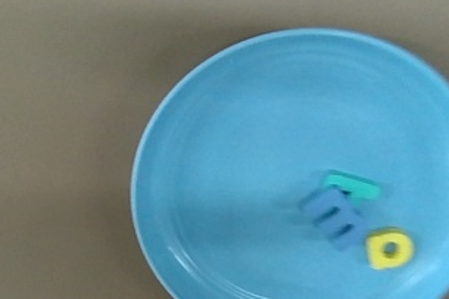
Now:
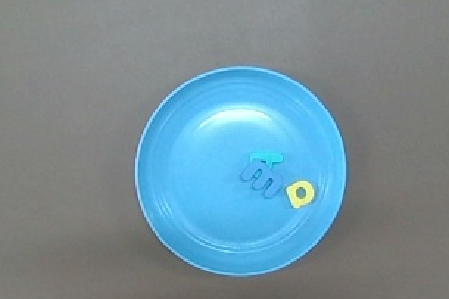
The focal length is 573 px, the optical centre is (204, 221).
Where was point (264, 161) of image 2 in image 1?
[347, 192]
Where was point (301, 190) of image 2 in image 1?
[391, 246]
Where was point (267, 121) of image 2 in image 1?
[370, 127]
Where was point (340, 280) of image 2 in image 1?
out of view
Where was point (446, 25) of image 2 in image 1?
out of view
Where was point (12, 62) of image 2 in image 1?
out of view
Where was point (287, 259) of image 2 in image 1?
out of view
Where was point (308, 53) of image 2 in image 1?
out of view
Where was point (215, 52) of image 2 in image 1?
out of view
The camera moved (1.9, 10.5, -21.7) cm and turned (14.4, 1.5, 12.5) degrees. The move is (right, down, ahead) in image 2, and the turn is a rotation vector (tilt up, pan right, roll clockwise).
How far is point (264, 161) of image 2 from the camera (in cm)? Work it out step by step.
Match in image 1: (347, 192)
Lens distortion: small
With the camera's turn undone = (347, 192) rotated by (-14.4, -1.5, -12.5) degrees = (339, 307)
Disparity in y = 307 - 161 = 146 px
Pixels from centre = 307 - 221 = 86 px
Depth = (focal length * move down - pixels from centre * move ahead) / disparity = (573 * 10.5 - 86 * (-21.7)) / 146 = (6016.5 - (-1866.2)) / 146 = 7882.7 / 146 = 54.0 cm
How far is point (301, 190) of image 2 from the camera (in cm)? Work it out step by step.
Match in image 1: (391, 246)
Lens distortion: small
With the camera's turn undone = (391, 246) rotated by (-14.4, -1.5, -12.5) degrees = (398, 351)
Disparity in y = 351 - 190 = 161 px
Pixels from centre = 351 - 221 = 130 px
Depth = (focal length * move down - pixels from centre * move ahead) / disparity = (573 * 10.5 - 130 * (-21.7)) / 161 = (6016.5 - (-2821)) / 161 = 8837.5 / 161 = 54.9 cm
